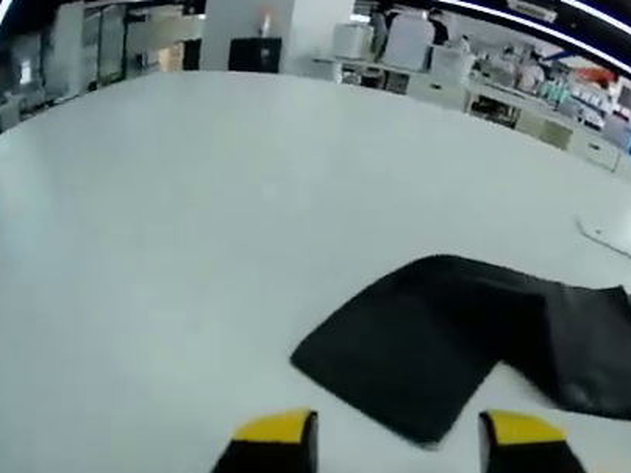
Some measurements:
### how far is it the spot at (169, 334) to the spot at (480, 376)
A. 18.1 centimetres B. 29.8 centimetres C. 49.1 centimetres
A

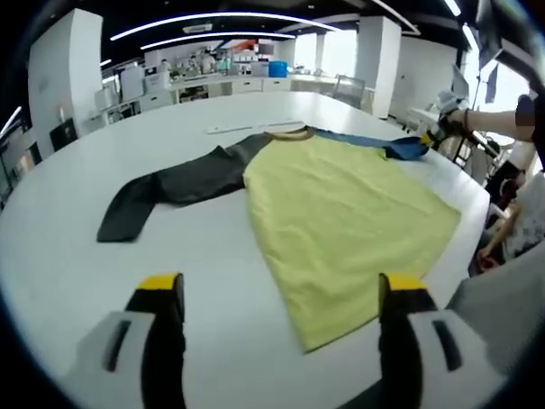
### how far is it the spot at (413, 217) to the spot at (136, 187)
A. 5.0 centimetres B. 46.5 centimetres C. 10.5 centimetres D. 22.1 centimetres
B

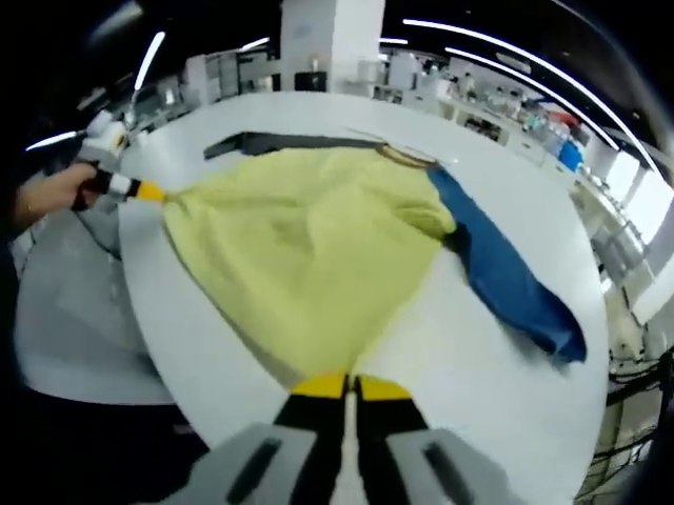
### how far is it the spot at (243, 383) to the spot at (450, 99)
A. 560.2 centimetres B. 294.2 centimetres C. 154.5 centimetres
B

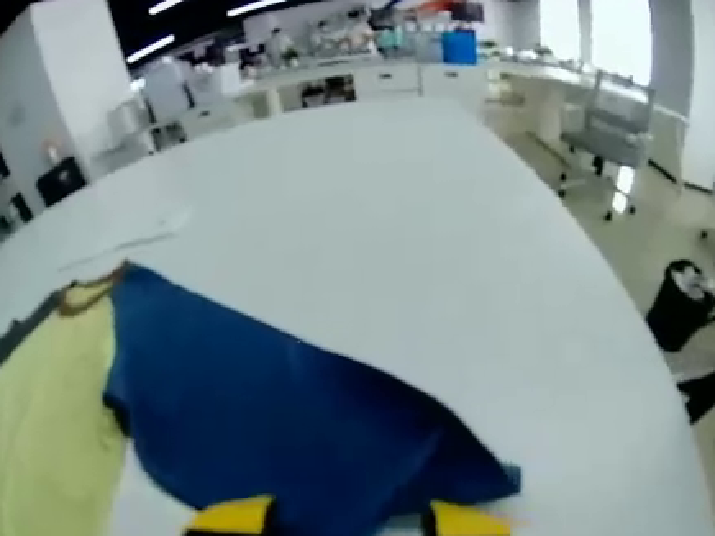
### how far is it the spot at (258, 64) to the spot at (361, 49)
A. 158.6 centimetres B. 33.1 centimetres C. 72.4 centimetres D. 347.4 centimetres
A

